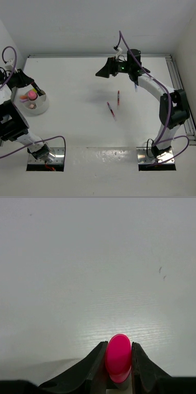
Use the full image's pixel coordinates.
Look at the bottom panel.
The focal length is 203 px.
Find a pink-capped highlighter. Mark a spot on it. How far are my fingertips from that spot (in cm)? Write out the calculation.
Where the fingertips would meet: pixel (118, 347), depth ≈ 14.9 cm
Pink-capped highlighter: pixel (118, 357), depth ≈ 12.6 cm
Ahead = object depth - fingertip depth = 12.6 - 14.9 = -2.3 cm
Right of the fingertips ≈ 0.1 cm
Down from the fingertips ≈ 0.3 cm
Total distance = √(ahead² + right² + down²) = √((-2.3)² + 0.1² + 0.3²) = 2.3 cm
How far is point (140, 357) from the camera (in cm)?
11.1
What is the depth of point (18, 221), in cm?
29.1
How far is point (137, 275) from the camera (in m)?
0.36
